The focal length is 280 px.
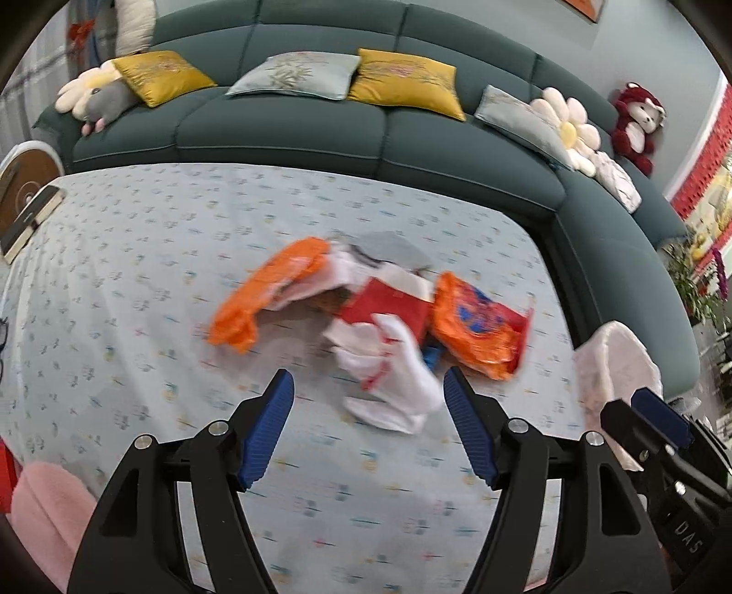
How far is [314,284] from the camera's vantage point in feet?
0.836

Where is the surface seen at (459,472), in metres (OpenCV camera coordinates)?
(0.086, 0.163, 0.215)

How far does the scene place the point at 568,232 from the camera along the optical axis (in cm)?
76.5

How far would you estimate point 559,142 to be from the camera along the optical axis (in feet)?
2.570

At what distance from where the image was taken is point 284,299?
252 mm

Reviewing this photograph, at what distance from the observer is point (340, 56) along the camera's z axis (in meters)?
0.811

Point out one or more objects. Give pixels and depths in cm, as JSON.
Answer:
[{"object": "tabletop", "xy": [137, 256], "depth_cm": 27.9}]

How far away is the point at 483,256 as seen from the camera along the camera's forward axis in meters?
0.390

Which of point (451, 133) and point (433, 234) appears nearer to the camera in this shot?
point (433, 234)

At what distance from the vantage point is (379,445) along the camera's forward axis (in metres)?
0.222

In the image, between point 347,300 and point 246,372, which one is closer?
point 246,372

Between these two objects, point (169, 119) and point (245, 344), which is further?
point (169, 119)

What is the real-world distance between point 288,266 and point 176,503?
0.194m

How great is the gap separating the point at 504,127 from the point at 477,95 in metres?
0.344

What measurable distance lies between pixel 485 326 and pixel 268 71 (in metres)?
1.032

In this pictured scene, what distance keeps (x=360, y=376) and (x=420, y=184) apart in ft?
2.470

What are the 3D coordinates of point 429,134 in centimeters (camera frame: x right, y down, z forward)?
(19.6, -50.9, 76.0)

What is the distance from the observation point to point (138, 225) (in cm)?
30.8
